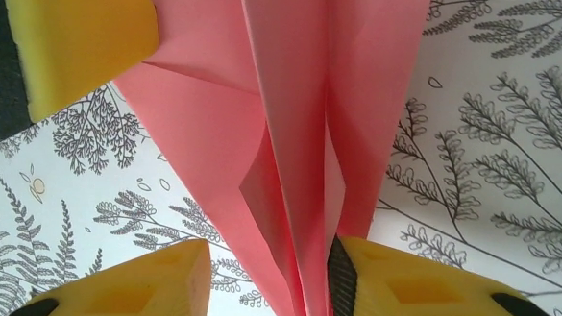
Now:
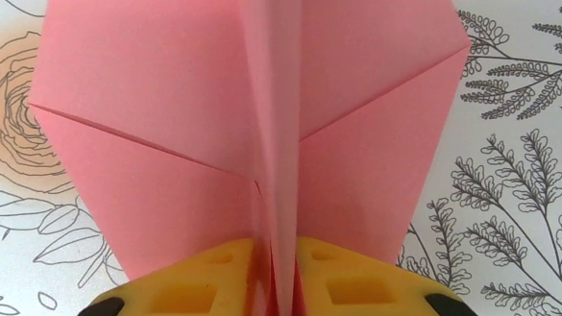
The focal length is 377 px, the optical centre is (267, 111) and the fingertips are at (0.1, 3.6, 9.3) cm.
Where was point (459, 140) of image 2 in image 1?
[466, 78]
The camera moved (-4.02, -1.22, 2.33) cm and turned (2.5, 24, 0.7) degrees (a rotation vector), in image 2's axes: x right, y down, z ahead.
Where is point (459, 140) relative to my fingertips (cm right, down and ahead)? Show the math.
In image 1: (466, 78)
Lens distortion: small
Without the rotation = (466, 78) rotated by (-2.5, -24, -0.7) degrees = (292, 96)
Parallax in x = 292 - 459 = -167 px
Pixels from centre = 292 - 267 = 25 px
Depth = (focal length × move right - pixels from centre × move ahead) / parallax = (377 × (-4.02) - 25 × 2.33) / (-167) = (-1515.54 - 58.25) / (-167) = -1573.79 / (-167) = 9.4 cm
Right of the camera = (x - centre x) × depth / focal length = (459 - 267) × 9.4 / 377 = 4.8 cm
Down from the camera = (y - centre y) × depth / focal length = (140 - 111) × 9.4 / 377 = 0.7 cm
From the fingertips = (right, down, depth) - fingertips = (4.8, 0.7, 9.4) - (0.1, 3.6, 9.3) = (4.7, -2.9, 0.1) cm
Is that point where the fingertips would close? no
